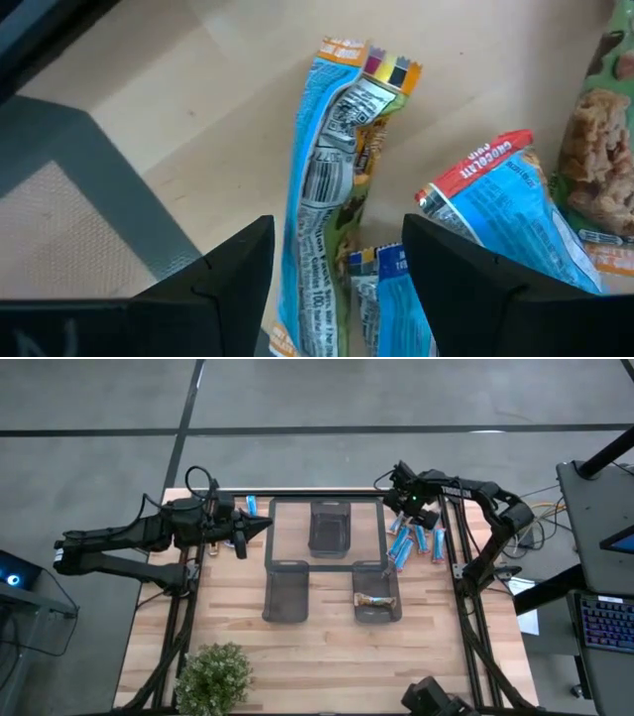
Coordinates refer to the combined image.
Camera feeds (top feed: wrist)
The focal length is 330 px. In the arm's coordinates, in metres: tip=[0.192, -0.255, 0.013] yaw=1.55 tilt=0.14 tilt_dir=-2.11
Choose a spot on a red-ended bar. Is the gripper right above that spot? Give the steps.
Red-ended bar: at (495, 193)
Where the gripper would land: (347, 224)
Offset right in the picture ≈ 0.047 m
Offset up in the picture ≈ 0.015 m
Picture right, in the arm's axes = (cos(yaw), sin(yaw)) = (cos(1.55), sin(1.55)) = (0.021, 1.000)
Picture up, in the arm's axes = (-sin(yaw), cos(yaw)) = (-1.000, 0.021)
Move = offset right · picture right + offset up · picture up = 0.047 · (0.021, 1.000) + 0.015 · (-1.000, 0.021) = (-0.014, 0.047) m
Goal = tip + move = (0.192, -0.255) + (-0.014, 0.047) = (0.178, -0.208) m
Length of the move = √((-0.014)² + 0.047²) = 0.049 m
Lined up (within 0.02 m)? 0.049 ≥ 0.02, so no
